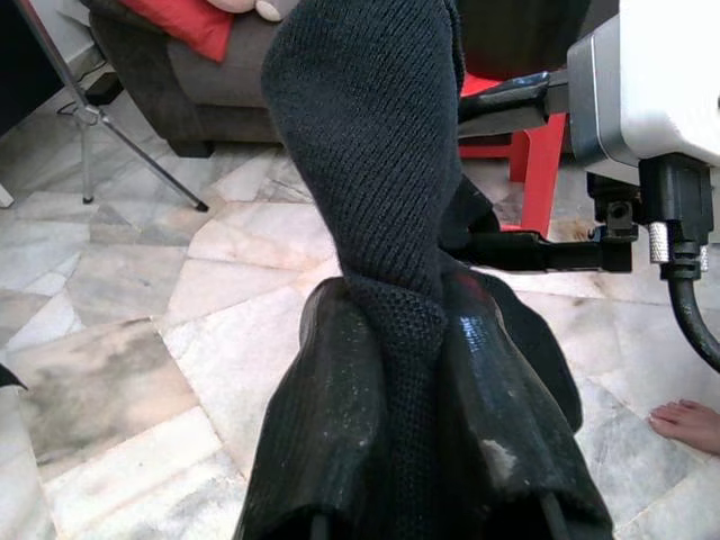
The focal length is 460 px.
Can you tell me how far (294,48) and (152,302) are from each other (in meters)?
1.134

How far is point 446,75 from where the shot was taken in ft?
0.268

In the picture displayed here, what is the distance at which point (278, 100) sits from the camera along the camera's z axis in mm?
87

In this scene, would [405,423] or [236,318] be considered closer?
[405,423]

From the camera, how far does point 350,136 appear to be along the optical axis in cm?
8.0

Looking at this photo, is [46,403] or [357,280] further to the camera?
[46,403]

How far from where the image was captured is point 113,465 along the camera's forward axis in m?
0.854

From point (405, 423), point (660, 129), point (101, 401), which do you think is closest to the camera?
point (405, 423)

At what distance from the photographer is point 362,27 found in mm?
79

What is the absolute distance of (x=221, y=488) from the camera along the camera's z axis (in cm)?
80.9

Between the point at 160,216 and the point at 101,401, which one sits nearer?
the point at 101,401

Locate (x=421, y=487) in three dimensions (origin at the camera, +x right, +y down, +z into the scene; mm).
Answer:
(8, 32, 66)

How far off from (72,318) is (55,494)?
41.2 cm

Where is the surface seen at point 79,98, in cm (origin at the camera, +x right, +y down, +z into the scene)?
(-67.4, -40.3, 107.1)

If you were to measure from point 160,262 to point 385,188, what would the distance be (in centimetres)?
122.3

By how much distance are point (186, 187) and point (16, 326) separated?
1.855 feet

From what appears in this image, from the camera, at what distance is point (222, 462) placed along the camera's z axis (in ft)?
2.747

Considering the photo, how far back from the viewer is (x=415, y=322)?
0.069 meters

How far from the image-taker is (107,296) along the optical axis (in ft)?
3.680

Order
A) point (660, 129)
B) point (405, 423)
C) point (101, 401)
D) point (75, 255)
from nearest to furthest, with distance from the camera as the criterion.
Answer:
point (405, 423) → point (660, 129) → point (101, 401) → point (75, 255)

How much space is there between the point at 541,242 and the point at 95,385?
104.4 cm

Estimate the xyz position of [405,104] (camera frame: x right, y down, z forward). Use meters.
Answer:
(0.007, -0.028, 0.079)
